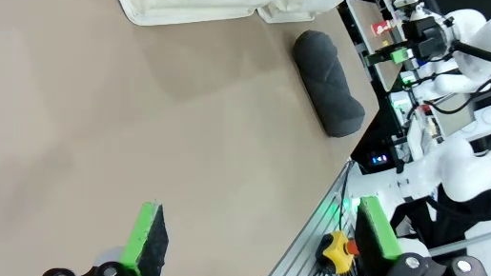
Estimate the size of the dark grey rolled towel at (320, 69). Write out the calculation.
Actual span: about 21.0 cm
Edges: (304, 32), (350, 134)
Span in pixels = sqrt((350 - 304)^2 + (134 - 32)^2) = 112 px
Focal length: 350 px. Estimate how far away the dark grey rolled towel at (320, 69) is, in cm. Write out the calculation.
Depth = focal length * actual span / span in pixels = 350 * 21.0 / 112 = 65.6 cm
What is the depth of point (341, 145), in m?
0.703
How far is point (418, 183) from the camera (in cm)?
89.8
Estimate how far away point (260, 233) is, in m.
0.400
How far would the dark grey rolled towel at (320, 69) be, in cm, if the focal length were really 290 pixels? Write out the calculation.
Depth = focal length * actual span / span in pixels = 290 * 21.0 / 112 = 54.4 cm
